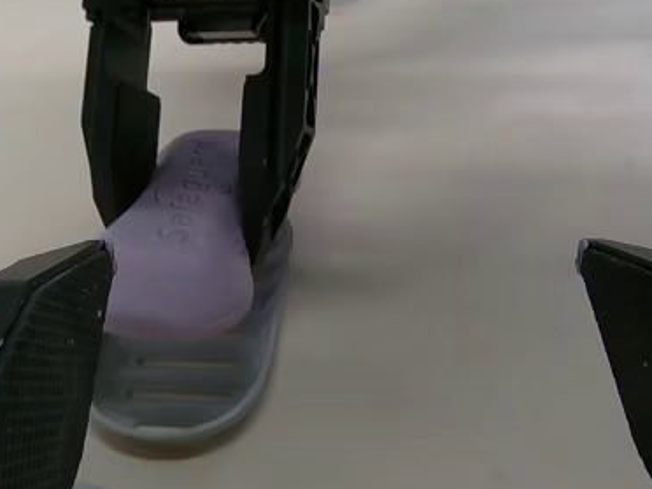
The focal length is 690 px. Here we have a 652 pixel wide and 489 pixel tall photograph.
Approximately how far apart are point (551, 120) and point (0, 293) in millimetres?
237

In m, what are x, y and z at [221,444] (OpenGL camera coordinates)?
(-0.028, -0.052, -0.181)

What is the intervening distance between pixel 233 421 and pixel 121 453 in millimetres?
31

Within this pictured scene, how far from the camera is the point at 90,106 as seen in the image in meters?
0.18

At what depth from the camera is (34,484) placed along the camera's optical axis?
2.74 inches

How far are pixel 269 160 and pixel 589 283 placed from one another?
99 mm

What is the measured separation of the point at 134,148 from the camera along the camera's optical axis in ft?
0.64

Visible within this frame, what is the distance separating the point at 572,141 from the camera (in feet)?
0.84

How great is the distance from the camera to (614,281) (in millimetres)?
96

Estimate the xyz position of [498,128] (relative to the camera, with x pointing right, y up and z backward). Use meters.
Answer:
(0.066, 0.045, -0.268)

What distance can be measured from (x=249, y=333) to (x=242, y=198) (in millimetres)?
40

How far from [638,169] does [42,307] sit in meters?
0.22

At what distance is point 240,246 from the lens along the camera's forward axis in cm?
18.3

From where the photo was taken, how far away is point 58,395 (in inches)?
3.02

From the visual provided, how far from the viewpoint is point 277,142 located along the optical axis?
0.18 metres

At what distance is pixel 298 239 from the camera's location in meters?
0.23

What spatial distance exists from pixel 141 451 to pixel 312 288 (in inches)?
2.69

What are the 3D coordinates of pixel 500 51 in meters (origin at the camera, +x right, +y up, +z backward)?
(0.078, 0.087, -0.313)
